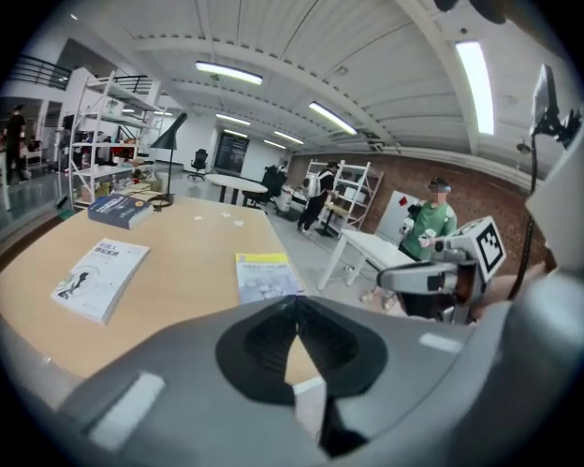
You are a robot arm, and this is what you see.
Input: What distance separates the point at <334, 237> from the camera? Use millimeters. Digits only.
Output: 3461
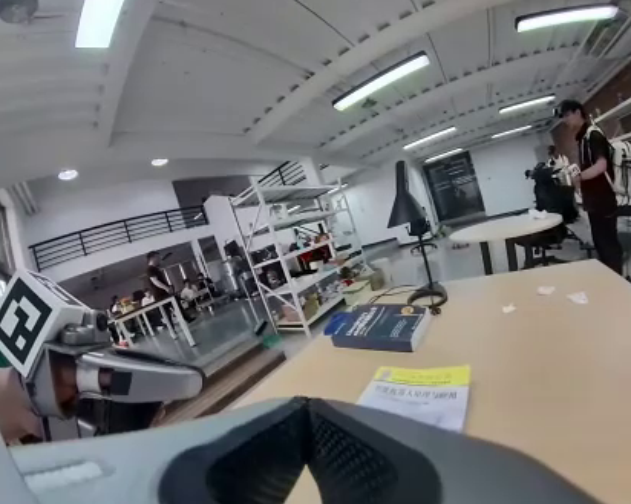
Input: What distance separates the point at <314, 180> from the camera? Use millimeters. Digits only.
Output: 4371
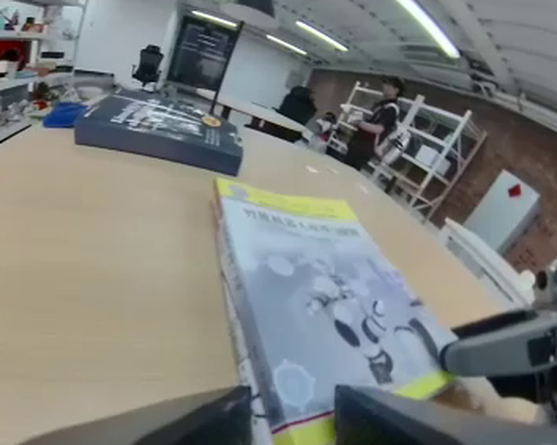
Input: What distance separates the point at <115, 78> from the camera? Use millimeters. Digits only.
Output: 5056
